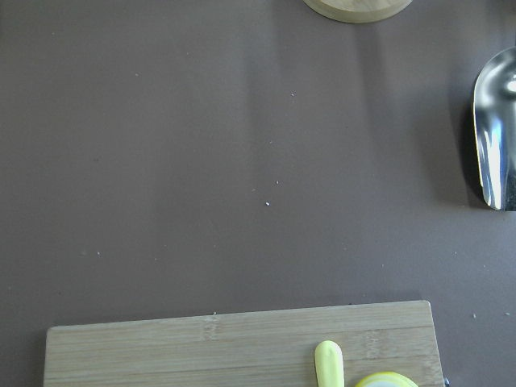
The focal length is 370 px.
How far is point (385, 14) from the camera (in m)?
0.397
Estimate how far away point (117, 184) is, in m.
0.363
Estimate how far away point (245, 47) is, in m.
0.398
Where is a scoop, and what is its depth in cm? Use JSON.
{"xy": [495, 86], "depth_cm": 34.5}
